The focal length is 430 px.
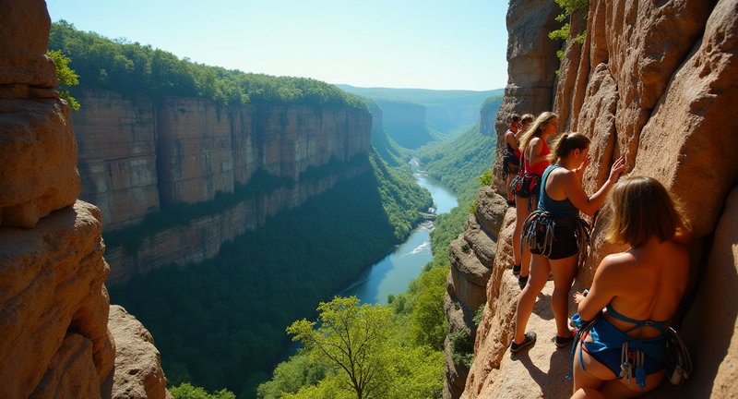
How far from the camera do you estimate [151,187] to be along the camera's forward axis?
113ft

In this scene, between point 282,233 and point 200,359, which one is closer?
point 200,359

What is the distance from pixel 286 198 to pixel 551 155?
55.9 m

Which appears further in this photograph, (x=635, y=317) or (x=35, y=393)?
(x=35, y=393)

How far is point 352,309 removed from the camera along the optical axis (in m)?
17.6

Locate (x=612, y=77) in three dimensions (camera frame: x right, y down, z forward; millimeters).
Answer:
(3341, -1680, 5848)

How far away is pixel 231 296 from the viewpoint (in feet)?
128

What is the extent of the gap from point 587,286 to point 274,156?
54.7 metres

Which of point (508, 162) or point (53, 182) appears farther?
point (508, 162)

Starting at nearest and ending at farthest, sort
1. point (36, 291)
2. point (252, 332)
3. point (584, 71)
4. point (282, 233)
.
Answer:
point (36, 291)
point (584, 71)
point (252, 332)
point (282, 233)

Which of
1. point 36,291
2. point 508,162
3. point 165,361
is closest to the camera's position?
point 36,291

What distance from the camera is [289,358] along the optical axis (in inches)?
1337

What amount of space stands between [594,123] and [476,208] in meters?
12.5

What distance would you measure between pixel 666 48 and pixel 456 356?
1303cm

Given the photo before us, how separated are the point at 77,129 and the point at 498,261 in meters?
29.9

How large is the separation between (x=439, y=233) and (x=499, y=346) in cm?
5078

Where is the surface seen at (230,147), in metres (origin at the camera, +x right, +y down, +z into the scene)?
(-14.83, -5.57, 45.44)

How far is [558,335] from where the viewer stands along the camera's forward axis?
14.2ft

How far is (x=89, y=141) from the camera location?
93.9ft

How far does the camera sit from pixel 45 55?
18.4 ft

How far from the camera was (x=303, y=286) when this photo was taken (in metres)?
44.5

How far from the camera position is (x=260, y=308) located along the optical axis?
39.0 m

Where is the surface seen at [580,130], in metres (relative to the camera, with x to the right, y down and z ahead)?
(3.18, -1.03, 6.38)
